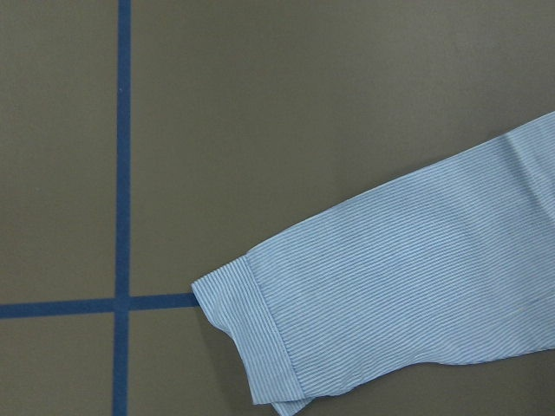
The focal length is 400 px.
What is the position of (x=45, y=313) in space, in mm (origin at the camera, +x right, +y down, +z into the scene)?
(-161, 71, 278)

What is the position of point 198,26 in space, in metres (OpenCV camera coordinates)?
(-0.064, -0.148, 0.325)

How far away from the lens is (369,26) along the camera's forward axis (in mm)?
342

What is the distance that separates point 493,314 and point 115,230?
293 millimetres

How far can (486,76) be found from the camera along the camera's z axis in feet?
1.136

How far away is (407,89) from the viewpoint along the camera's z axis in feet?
1.102

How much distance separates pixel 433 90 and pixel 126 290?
0.952ft

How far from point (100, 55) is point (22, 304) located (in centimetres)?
19.2

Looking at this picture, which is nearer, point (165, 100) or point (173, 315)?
point (173, 315)

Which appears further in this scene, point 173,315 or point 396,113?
point 396,113

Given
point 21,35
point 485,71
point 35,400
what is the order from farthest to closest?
point 485,71 → point 21,35 → point 35,400

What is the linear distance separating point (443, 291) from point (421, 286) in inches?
0.73

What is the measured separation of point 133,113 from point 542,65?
35.1 cm

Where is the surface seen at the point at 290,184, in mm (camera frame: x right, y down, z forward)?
(9, -20, 312)

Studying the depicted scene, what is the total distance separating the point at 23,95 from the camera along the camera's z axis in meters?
0.301

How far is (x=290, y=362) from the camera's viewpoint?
0.930 feet

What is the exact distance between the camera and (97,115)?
0.304 m

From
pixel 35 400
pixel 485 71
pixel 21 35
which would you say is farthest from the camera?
pixel 485 71

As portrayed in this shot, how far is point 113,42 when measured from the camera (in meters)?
0.315

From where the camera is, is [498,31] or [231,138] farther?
[498,31]

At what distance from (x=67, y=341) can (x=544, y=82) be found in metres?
0.435

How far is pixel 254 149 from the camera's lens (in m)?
0.314

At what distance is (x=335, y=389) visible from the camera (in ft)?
0.928
